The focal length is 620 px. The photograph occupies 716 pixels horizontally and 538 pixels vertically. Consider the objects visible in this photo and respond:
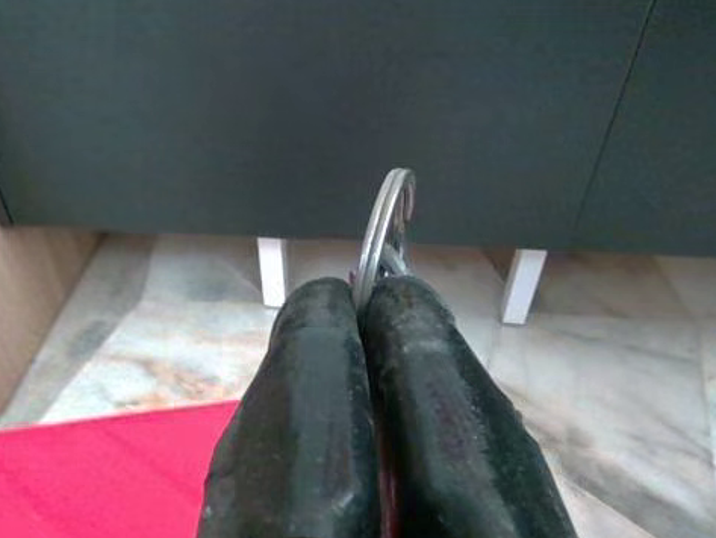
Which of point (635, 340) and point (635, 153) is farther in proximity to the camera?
point (635, 340)

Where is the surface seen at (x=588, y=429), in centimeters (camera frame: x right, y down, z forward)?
(33.0, 23.2, 89.3)

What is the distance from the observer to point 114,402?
874 mm

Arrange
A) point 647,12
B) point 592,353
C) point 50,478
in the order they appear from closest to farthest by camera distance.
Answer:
1. point 50,478
2. point 647,12
3. point 592,353

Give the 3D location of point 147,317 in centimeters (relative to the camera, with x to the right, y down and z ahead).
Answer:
(-36.1, 8.2, 101.3)

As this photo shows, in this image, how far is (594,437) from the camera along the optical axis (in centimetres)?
88.4

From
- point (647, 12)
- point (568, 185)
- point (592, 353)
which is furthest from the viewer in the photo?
point (592, 353)

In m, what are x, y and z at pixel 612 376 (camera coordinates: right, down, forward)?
(0.395, 0.169, 0.973)

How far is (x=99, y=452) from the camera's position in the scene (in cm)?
30.6

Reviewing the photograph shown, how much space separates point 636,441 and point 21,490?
83.0 centimetres

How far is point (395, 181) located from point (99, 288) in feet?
3.48

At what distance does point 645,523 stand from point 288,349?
0.87m

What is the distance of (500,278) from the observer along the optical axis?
3.758ft

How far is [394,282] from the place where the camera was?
3.51 inches

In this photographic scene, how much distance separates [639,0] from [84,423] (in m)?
0.65

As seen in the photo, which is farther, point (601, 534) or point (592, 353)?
point (592, 353)

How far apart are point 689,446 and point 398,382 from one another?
96.9 cm

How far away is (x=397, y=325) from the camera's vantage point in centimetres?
7.7

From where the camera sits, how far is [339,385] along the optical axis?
61mm

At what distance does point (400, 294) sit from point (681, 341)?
110.0cm

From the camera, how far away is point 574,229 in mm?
826

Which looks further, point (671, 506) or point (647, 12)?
point (671, 506)

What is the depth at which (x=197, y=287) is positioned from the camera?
42.34 inches
